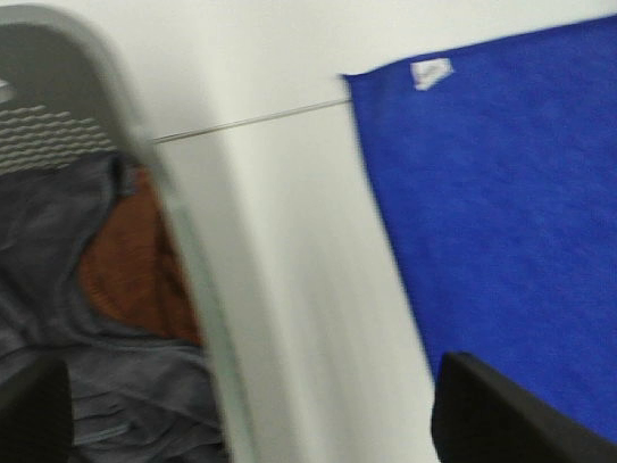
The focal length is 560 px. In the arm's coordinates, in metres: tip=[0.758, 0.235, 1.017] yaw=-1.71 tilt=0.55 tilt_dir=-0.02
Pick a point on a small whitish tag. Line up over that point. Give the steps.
Small whitish tag: pixel (431, 71)
Spot straight below the gripper: (271, 364)
Gap right in the picture ≈ 0.125 m
Gap up in the picture ≈ 0.227 m
Picture right, in the arm's axes = (cos(yaw), sin(yaw)) = (cos(-1.71), sin(-1.71)) = (-0.139, -0.990)
Picture up, in the arm's axes = (-sin(yaw), cos(yaw)) = (0.990, -0.139)
Move = gap right * picture right + gap up * picture up = 0.125 * (-0.139, -0.990) + 0.227 * (0.990, -0.139) = (0.207, -0.155) m
New position = tip + move = (0.758, 0.235) + (0.207, -0.155) = (0.965, 0.080) m
Length of the move = sqrt(0.207^2 + (-0.155)^2) = 0.259 m
Lined up before the move (within 0.02 m)? 0.259 >= 0.02, so no
